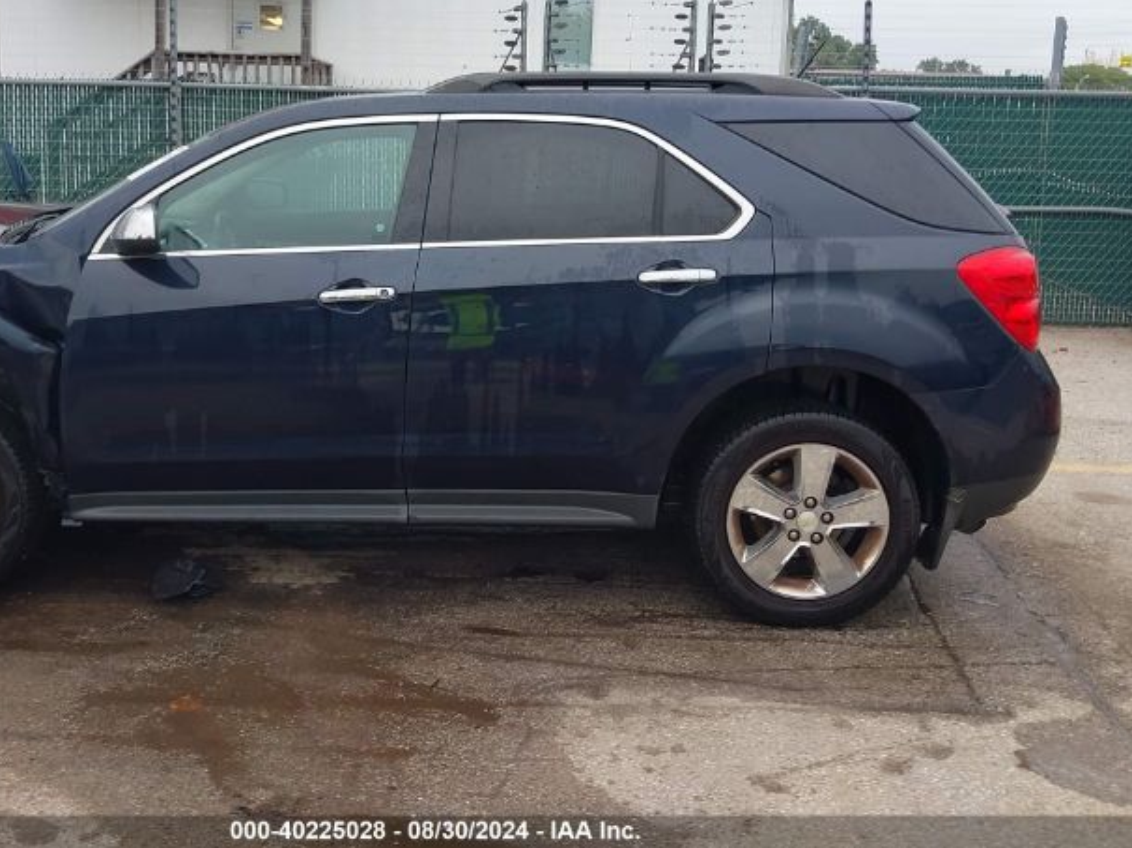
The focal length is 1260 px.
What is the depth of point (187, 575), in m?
4.523
